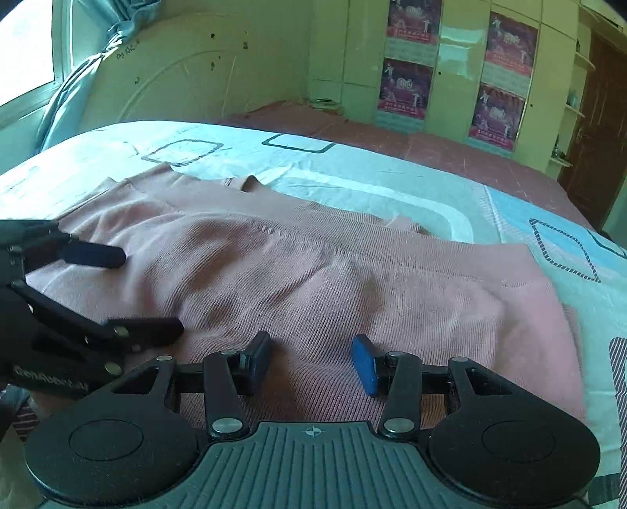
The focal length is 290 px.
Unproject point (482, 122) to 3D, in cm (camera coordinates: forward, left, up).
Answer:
(173.1, -127.1, 112.2)

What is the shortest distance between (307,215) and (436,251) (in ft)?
0.386

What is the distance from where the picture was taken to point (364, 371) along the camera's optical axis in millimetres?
111

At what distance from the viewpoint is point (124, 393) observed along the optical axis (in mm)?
65

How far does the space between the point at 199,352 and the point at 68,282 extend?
0.459ft

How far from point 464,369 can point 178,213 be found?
0.251 meters

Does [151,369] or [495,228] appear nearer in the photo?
[151,369]

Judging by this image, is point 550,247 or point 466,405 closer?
point 466,405

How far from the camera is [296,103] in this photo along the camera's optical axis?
178.3 cm

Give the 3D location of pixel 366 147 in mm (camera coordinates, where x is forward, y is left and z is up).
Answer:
(1310, -256, 595)

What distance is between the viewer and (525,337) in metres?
0.166

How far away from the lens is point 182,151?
0.393 m

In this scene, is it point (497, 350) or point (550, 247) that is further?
point (550, 247)

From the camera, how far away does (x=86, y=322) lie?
100 mm

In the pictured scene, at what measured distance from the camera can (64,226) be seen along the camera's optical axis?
222 millimetres

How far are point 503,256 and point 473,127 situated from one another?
217.8cm

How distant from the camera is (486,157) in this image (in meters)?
1.326
